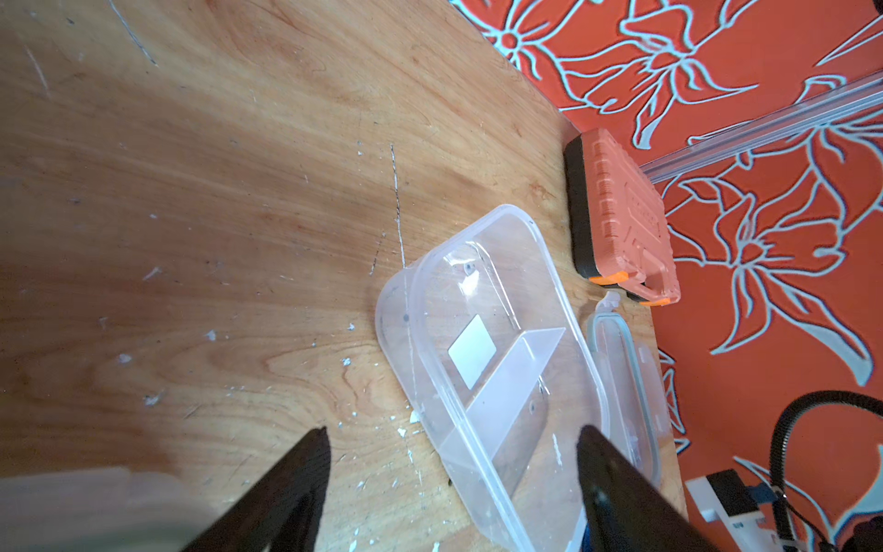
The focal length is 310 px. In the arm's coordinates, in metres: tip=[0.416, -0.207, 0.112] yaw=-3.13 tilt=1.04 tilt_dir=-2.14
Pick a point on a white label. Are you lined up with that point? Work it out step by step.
White label: pixel (473, 349)
Spot straight below the gripper: (323, 417)
Error right in the image ≈ 0.114 m
Error up in the image ≈ 0.038 m
Image right, in the arm's axes = (cos(yaw), sin(yaw)) = (cos(-3.13), sin(-3.13)) = (-1.000, -0.012)
Image up, in the arm's axes = (-sin(yaw), cos(yaw)) = (0.012, -1.000)
Move = error right * image right + error up * image up = 0.114 * (-1.000, -0.012) + 0.038 * (0.012, -1.000) = (-0.114, -0.039) m
Target = tip + move = (0.416, -0.207) + (-0.114, -0.039) = (0.302, -0.246) m
Distance to move = sqrt((-0.114)^2 + (-0.039)^2) = 0.120 m
Lined up (within 0.02 m)? 0.120 >= 0.02, so no
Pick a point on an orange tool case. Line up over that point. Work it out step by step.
Orange tool case: pixel (621, 240)
Spot straight below the gripper: (323, 417)
Error right in the image ≈ 0.312 m
Error up in the image ≈ 0.163 m
Image right, in the arm's axes = (cos(yaw), sin(yaw)) = (cos(-3.13), sin(-3.13)) = (-1.000, -0.012)
Image up, in the arm's axes = (-sin(yaw), cos(yaw)) = (0.012, -1.000)
Move = error right * image right + error up * image up = 0.312 * (-1.000, -0.012) + 0.163 * (0.012, -1.000) = (-0.310, -0.167) m
Target = tip + move = (0.416, -0.207) + (-0.310, -0.167) = (0.106, -0.374) m
Distance to move = sqrt((-0.310)^2 + (-0.167)^2) = 0.352 m
Lined up to begin with (within 0.02 m)? 0.352 >= 0.02, so no
